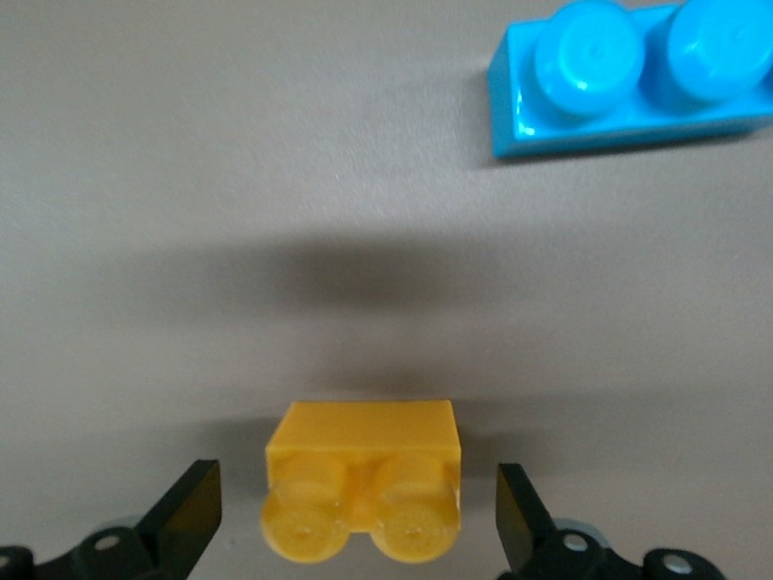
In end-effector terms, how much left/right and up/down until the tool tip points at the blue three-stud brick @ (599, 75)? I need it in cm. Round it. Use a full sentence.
Move 6 cm right and 12 cm up to align with the blue three-stud brick @ (599, 75).

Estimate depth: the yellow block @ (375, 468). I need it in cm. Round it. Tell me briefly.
Approximately 15 cm.

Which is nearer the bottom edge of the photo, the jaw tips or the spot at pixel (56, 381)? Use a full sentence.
The jaw tips are nearer the bottom of the photo than the spot at pixel (56, 381).

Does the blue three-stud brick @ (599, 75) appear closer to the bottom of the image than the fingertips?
No.

